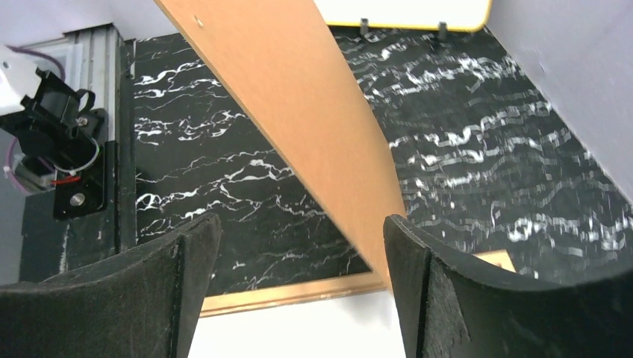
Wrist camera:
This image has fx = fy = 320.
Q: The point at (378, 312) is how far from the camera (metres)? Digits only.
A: 0.400
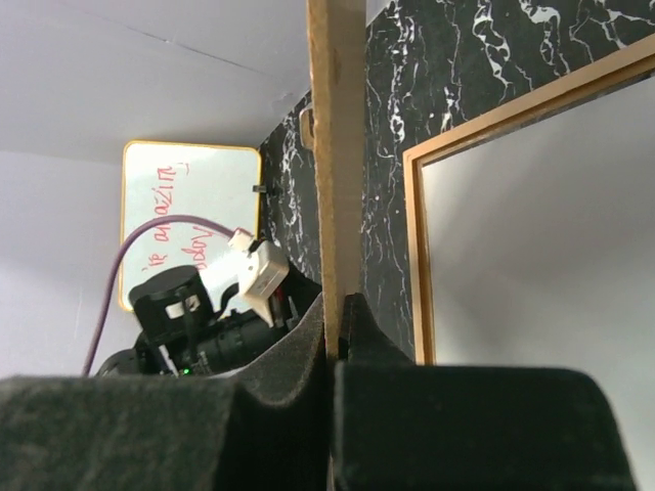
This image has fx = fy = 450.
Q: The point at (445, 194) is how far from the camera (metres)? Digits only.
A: 0.497
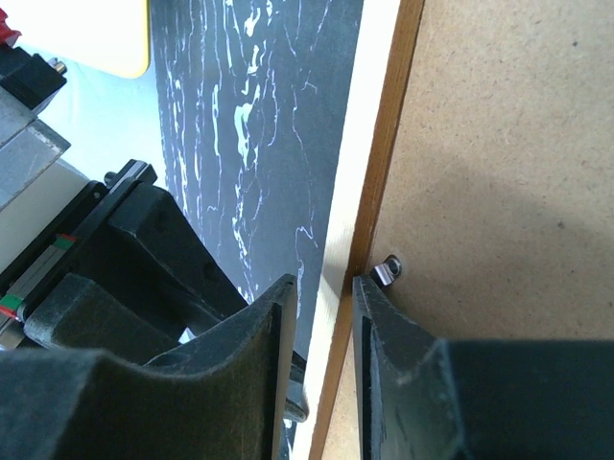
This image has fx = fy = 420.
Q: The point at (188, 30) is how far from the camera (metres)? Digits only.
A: 0.329
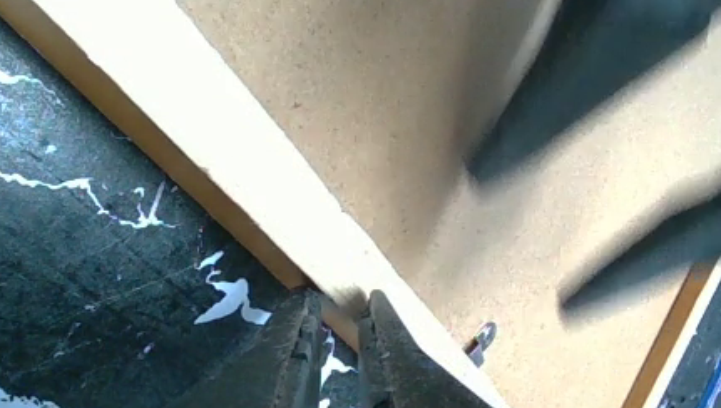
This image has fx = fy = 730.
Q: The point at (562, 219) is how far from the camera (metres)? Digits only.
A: 0.227
